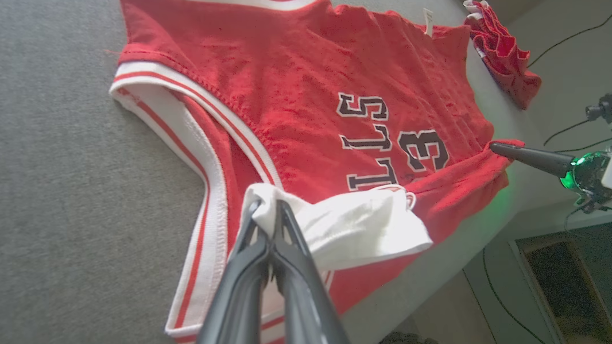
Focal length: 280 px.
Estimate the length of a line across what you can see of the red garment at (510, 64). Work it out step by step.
Physical size ≈ 17.9 cm
Opposite edges: (470, 16), (536, 94)
Apparent size = sqrt((536 - 470)^2 + (94 - 16)^2) = 102 px
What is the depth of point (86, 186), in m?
0.130
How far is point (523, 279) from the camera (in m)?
0.746
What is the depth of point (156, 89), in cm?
15.2
